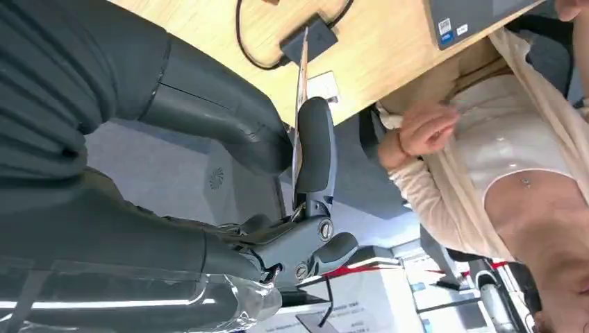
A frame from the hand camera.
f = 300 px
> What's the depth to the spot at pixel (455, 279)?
307cm.
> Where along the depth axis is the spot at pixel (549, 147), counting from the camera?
53cm.
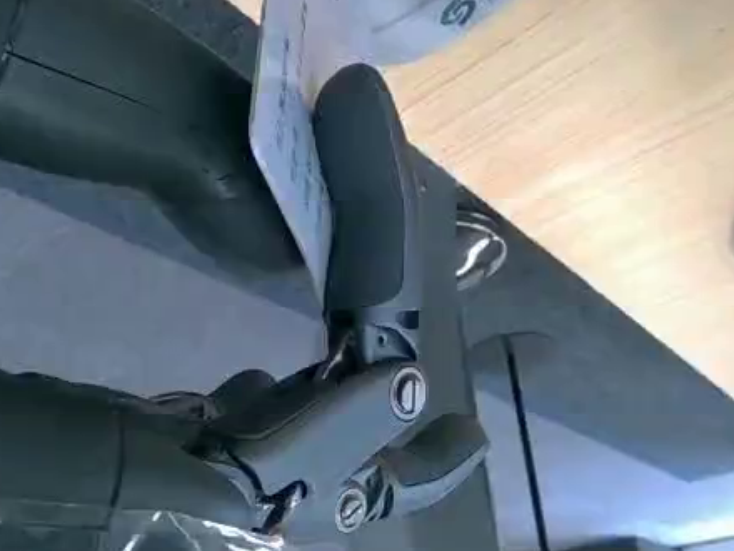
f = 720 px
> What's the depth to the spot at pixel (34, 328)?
191cm.
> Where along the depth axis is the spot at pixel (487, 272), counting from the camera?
181cm.
